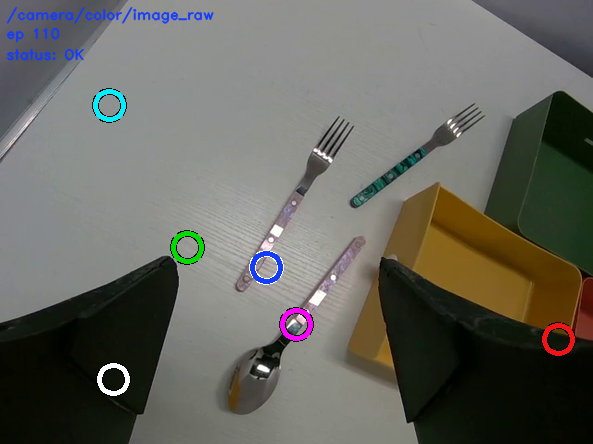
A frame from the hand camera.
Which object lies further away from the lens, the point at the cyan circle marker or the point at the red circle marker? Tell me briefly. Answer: The point at the cyan circle marker, it's more distant.
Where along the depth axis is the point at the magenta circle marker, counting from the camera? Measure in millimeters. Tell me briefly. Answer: 355 millimetres or so.
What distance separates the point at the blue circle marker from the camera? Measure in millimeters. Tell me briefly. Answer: It's about 366 millimetres away.
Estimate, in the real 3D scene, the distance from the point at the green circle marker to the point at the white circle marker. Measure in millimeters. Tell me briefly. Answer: approx 260 millimetres
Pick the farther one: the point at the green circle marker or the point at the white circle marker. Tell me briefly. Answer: The point at the green circle marker, by depth.
